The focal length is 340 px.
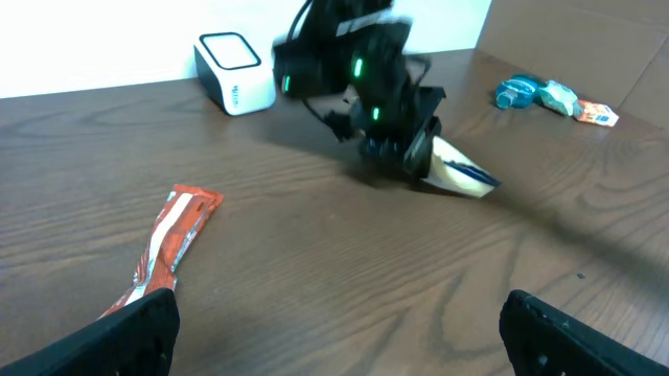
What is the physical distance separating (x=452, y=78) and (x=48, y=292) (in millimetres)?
798

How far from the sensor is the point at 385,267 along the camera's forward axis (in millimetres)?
336

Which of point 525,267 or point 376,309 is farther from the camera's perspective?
point 525,267

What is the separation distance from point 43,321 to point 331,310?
8.59 inches

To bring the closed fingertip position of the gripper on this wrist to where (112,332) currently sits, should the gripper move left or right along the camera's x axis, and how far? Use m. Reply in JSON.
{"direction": "left", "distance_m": 0.048}

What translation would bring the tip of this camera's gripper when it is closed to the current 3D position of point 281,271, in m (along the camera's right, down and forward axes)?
(-0.050, 0.043, 0.220)

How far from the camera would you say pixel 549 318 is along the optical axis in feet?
0.244

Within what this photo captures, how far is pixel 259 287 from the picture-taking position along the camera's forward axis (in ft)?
0.979

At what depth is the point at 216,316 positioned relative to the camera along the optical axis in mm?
273

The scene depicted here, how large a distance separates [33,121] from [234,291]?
0.378m

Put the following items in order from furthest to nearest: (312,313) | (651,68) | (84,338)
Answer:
(651,68), (312,313), (84,338)

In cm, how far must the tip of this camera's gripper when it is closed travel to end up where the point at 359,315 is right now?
21.2

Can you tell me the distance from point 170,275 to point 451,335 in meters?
0.247

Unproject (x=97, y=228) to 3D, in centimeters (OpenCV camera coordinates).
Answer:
(-22.8, 3.8, 32.1)

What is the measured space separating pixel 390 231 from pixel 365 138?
107mm

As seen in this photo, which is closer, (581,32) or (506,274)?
(506,274)

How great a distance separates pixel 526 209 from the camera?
0.444 meters

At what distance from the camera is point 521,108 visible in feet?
2.331

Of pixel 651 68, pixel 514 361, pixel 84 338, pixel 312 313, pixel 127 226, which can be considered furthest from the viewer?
pixel 651 68

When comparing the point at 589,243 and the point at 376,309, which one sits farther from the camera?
the point at 589,243

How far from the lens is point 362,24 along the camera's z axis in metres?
0.294

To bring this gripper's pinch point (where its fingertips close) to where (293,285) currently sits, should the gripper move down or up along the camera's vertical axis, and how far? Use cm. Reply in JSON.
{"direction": "down", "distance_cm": 5.4}

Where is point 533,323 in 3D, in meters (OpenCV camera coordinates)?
(0.047, 0.032, 0.080)

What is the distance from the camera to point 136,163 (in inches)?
15.75

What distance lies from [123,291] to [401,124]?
0.297 meters

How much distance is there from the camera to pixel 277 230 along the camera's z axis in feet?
1.158

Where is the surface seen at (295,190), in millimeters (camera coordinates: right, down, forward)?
(-50, 2, 405)
